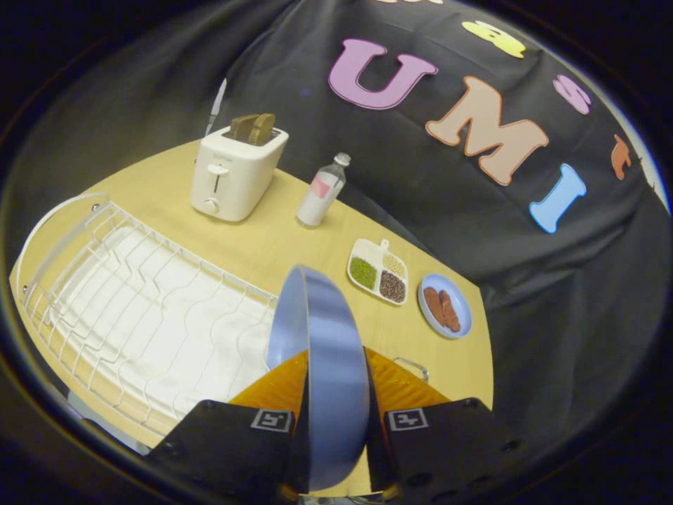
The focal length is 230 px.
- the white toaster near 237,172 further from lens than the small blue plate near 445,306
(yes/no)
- No.
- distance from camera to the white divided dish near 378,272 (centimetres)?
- The depth is 48.7 centimetres.
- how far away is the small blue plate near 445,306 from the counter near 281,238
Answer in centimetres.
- About 42.6 centimetres.
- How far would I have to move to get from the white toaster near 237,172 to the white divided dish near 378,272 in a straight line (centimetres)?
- Roughly 35.8 centimetres.
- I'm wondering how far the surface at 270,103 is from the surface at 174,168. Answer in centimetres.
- Straight line: 43.8 centimetres.
